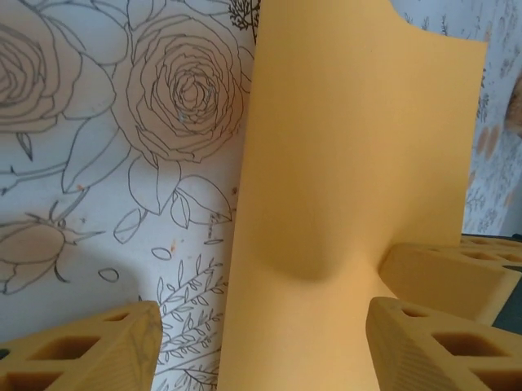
In this image, the depth of the orange-yellow paper at x=364, y=98 is roughly 107 mm.
Getting the TCP in line with the orange-yellow paper at x=364, y=98 takes 33 mm to the right and 55 mm up.
